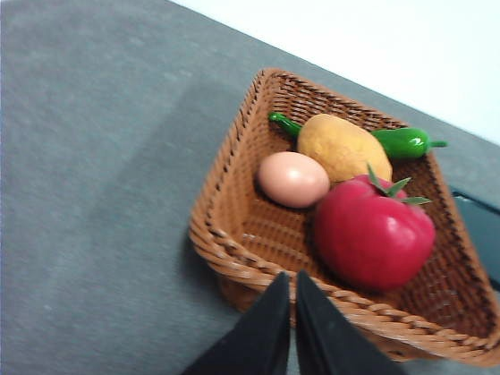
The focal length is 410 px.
From the camera's view, does putting your hand on the left side of the glossy red tomato near (373, 234) and pushing move the glossy red tomato near (373, 234) toward the pale egg near (292, 178)?
=> no
Reading the photo right to left like a line of Arabic text, do you come to the glossy red tomato near (373, 234) after or before the photo's centre?
=> before
Does a push to the left in the image carry the pale egg near (292, 178) away from or toward the green pepper near (408, 141)?
=> away from
